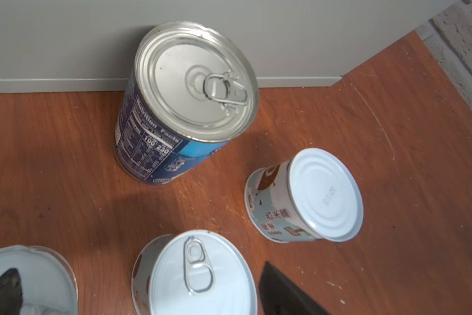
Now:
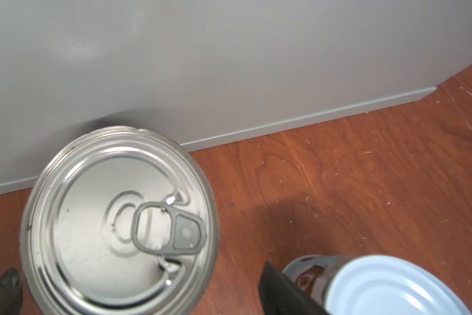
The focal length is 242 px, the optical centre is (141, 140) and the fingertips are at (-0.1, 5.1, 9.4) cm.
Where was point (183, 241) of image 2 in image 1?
[236, 97]
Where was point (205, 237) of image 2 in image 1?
[249, 97]
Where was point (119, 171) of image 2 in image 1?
[194, 52]
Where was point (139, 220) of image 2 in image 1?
[208, 83]
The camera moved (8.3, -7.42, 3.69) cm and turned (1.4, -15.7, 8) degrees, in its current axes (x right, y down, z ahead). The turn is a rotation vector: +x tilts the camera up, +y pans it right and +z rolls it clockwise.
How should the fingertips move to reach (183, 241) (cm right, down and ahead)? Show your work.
Same point in image 1: (236, 97)
Lens distortion: small
With the camera's turn undone = (236, 97) rotated by (-1.4, 15.7, -8) degrees = (315, 77)
Disparity in y = 77 − 241 = -164 px
Pixels from centre = 77 − 140 = -63 px
Depth = (focal length × move down − pixels from centre × move ahead) ÷ disparity = (242 × (-7.42) − (-63) × 3.69) ÷ (-164) = (-1795.64 − (-232.47)) ÷ (-164) = -1563.17 ÷ (-164) = 9.5 cm
Right of the camera ≈ 1.7 cm
Down from the camera ≈ 3.7 cm
From the fingertips = (right, down, depth) − fingertips = (1.7, 3.7, 9.5) − (-0.1, 5.1, 9.4) = (1.8, -1.4, 0.1) cm
Between the fingers? maybe
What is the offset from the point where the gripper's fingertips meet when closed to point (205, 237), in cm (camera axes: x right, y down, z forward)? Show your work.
Same point in image 1: (249, 97)
Lens distortion: small
With the camera's turn undone = (249, 97) rotated by (-1.4, 15.7, -8) degrees = (332, 74)
Disparity in y = 74 − 237 = -163 px
Pixels from centre = 74 − 140 = -66 px
Depth = (focal length × move down − pixels from centre × move ahead) ÷ disparity = (242 × (-7.42) − (-66) × 3.69) ÷ (-163) = (-1795.64 − (-243.54)) ÷ (-163) = -1552.1 ÷ (-163) = 9.5 cm
Right of the camera ≈ 2.5 cm
Down from the camera ≈ 3.6 cm
From the fingertips = (right, down, depth) − fingertips = (2.5, 3.6, 9.5) − (-0.1, 5.1, 9.4) = (2.6, -1.5, 0.1) cm
Between the fingers? maybe
